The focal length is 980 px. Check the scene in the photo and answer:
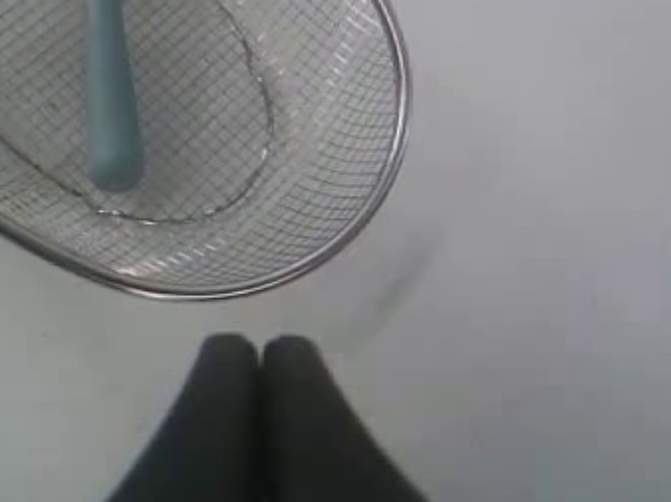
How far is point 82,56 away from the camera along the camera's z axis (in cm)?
44.4

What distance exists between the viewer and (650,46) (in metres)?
0.547

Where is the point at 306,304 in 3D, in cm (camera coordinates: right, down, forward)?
(-1.3, 2.4, 44.8)

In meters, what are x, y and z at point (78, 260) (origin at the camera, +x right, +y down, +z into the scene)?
(-0.095, 0.004, 0.359)

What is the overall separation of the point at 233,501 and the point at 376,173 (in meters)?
0.325

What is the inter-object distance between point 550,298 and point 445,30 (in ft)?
0.479

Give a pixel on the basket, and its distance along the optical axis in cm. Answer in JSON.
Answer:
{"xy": [394, 116], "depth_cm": 41.3}

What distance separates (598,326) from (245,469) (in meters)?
0.419

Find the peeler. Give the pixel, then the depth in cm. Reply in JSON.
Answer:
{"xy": [110, 54], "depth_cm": 42.7}

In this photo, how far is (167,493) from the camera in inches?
3.34

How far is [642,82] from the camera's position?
53.9 cm

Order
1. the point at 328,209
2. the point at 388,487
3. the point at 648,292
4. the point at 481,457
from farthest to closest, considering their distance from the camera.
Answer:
the point at 648,292 > the point at 481,457 > the point at 328,209 > the point at 388,487

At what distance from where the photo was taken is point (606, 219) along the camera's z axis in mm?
508

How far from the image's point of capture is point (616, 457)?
0.474 m

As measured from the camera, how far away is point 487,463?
0.455m

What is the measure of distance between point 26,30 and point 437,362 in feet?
0.800

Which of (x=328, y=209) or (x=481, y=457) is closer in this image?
(x=328, y=209)

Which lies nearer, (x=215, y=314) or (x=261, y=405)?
(x=261, y=405)

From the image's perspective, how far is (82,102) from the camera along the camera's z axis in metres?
0.439
